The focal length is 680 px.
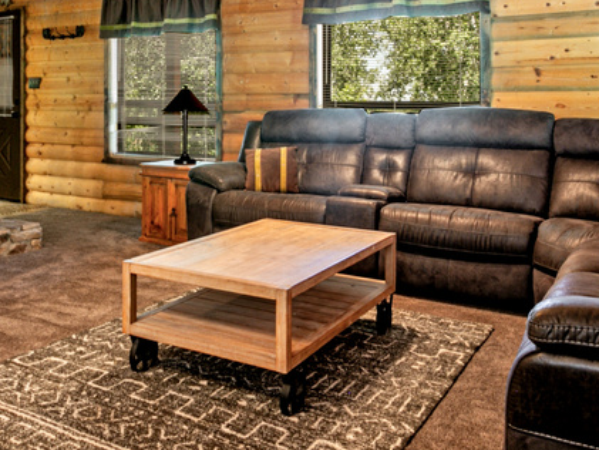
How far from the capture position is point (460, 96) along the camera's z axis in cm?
492

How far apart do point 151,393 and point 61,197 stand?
4.69m

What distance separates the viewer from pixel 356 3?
16.2 ft

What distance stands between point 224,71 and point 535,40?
2417 millimetres

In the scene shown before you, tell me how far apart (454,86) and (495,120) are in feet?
2.24

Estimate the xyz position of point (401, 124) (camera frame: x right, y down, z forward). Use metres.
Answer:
(0.66, -0.69, 4.67)

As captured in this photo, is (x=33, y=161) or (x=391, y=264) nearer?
(x=391, y=264)

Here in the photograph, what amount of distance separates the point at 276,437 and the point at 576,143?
2734 mm

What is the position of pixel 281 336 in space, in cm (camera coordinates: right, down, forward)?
(-7, 36, 231)

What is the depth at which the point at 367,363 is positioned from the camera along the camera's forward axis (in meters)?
2.89

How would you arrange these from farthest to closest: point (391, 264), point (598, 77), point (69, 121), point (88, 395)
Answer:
point (69, 121), point (598, 77), point (391, 264), point (88, 395)

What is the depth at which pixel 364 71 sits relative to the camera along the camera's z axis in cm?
519

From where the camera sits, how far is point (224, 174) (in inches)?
182

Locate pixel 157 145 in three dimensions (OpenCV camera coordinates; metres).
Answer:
(-1.34, -0.74, 6.17)

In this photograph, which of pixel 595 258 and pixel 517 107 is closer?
pixel 595 258

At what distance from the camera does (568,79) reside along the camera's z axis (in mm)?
4553

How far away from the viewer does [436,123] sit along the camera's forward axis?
178 inches

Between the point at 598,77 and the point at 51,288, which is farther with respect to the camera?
the point at 598,77

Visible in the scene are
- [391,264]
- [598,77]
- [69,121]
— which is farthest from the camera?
[69,121]

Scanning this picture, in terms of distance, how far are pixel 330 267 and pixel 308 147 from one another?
7.40 feet

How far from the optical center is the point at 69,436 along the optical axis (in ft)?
7.06

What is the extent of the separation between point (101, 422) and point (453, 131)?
299cm

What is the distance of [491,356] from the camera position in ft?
10.1
